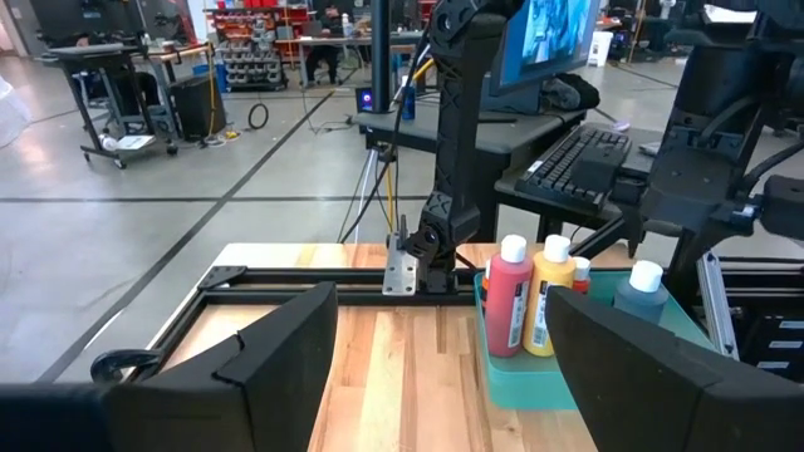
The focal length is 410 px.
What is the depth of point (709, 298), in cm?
54.2
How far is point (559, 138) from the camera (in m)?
1.000
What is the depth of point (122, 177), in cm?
329.8
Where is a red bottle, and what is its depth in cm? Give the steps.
Pixel: (511, 265)
Opposite edges: (488, 293), (526, 298)
Size in pixels = sqrt((526 - 488)**2 + (298 - 293)**2) = 38 px
Physical size ~ 4.5 cm
Distance from the camera = focal length * physical size / size in pixels = 410 * 4.5 / 38 = 48.6 cm
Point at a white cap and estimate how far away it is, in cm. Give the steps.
Pixel: (646, 274)
Opposite edges: (642, 291), (649, 261)
Size in pixels = sqrt((649 - 642)**2 + (291 - 261)**2) = 31 px
Physical size ~ 3.2 cm
Distance from the camera = focal length * physical size / size in pixels = 410 * 3.2 / 31 = 42.3 cm
